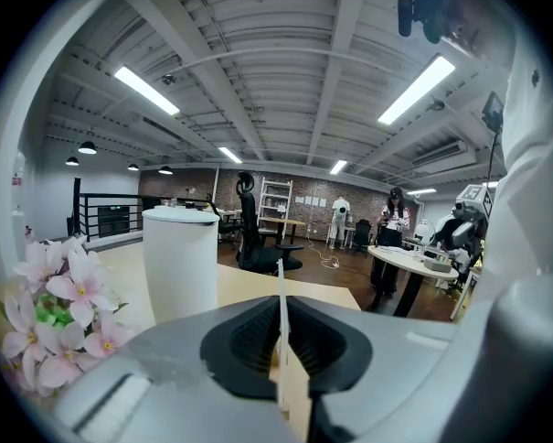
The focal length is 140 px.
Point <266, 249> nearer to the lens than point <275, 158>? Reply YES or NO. YES
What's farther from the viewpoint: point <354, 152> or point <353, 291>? point <354, 152>
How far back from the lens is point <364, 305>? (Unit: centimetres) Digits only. 140
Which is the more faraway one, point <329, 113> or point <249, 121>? point <249, 121>
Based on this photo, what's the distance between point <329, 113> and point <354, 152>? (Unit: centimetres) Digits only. 166
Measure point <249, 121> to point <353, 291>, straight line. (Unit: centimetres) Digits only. 379
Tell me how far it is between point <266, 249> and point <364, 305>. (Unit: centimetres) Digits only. 143
